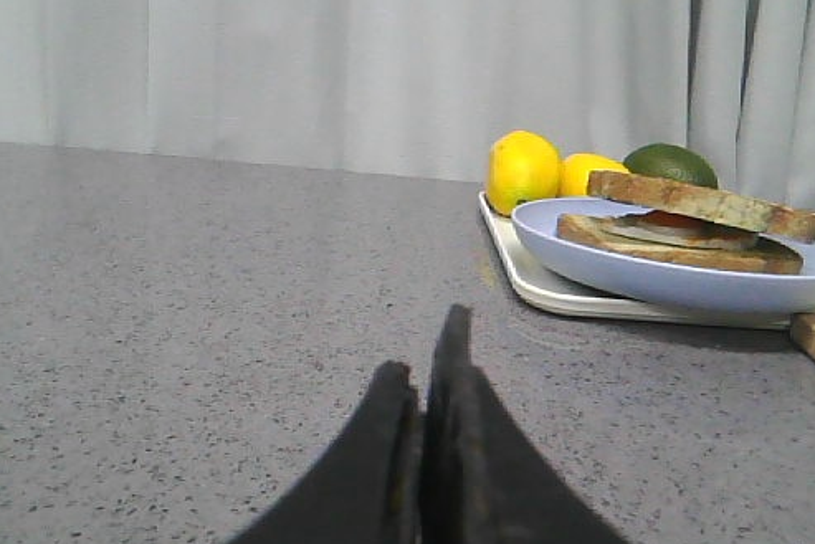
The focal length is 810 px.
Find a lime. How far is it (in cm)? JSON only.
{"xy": [658, 159], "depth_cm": 67.3}
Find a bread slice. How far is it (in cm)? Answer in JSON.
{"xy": [721, 207], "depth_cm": 48.8}
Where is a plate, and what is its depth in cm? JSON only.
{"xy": [607, 273], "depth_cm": 45.1}
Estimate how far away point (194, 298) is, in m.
0.450
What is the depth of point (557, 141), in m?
0.804
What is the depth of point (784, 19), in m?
0.779
